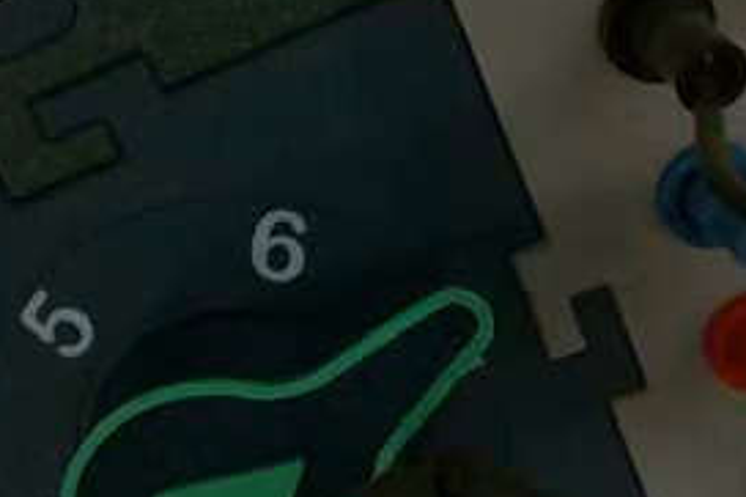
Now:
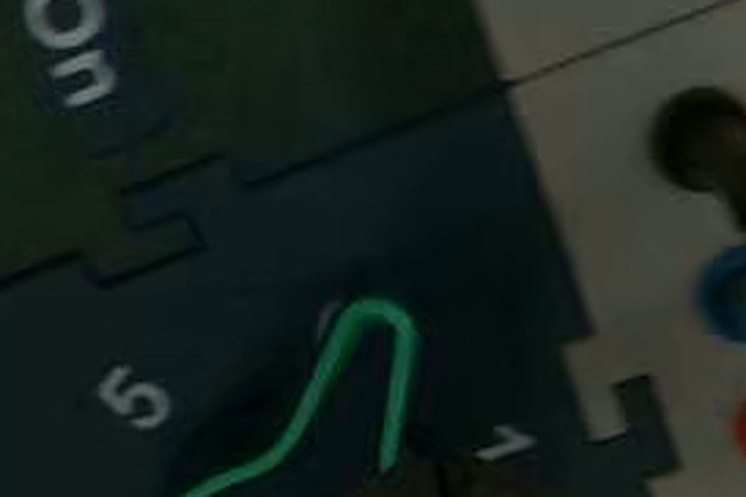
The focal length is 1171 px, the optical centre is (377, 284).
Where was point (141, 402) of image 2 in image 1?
[64, 328]
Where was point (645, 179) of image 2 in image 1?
[596, 72]
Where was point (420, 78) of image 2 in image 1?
out of view
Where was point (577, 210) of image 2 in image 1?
[523, 106]
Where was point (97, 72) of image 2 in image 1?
out of view
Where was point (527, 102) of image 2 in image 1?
out of view
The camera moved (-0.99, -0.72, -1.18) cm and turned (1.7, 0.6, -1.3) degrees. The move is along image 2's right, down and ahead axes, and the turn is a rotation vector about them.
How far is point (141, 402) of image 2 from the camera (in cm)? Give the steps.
In image 1: (64, 328)
Lens distortion: small
Corrected for the turn = (64, 328) rotated by (-1.7, -0.6, 1.3) degrees = (49, 356)
Shift in x = 49 - 141 = -92 px
Pixels from centre = 49 - 377 = -328 px
Depth = (focal length * move right - pixels from centre * move ahead) / shift = (1171 * (-0.99) - (-328) * (-1.18)) / (-92) = (-1159.29 - 387.04) / (-92) = -1546.33 / (-92) = 16.8 cm
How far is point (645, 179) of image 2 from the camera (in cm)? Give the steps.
In image 1: (596, 72)
Lens distortion: small
Corrected for the turn = (596, 72) rotated by (-1.7, -0.6, 1.3) degrees = (587, 113)
Shift in y = 113 - 179 = -66 px
Pixels from centre = 113 - 284 = -171 px
Depth = (focal length * move down - pixels from centre * move ahead) / shift = (1171 * (-0.72) - (-171) * (-1.18)) / (-66) = (-843.12 - 201.78) / (-66) = -1044.9 / (-66) = 15.8 cm
